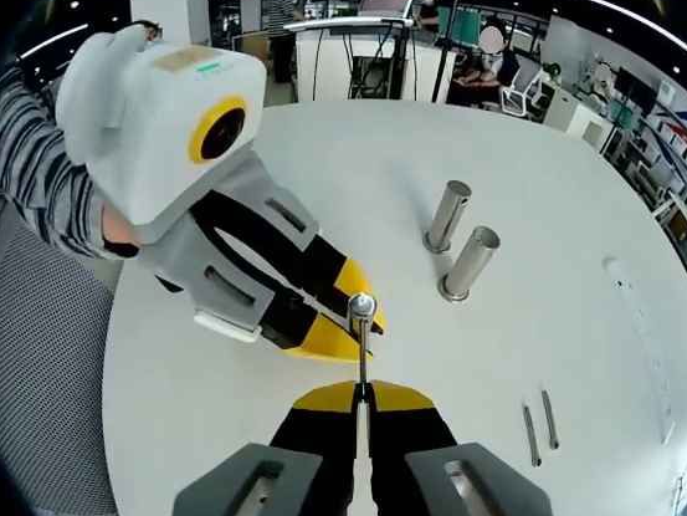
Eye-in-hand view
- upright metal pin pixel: (x=360, y=308)
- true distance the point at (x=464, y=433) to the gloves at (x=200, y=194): Not in this picture
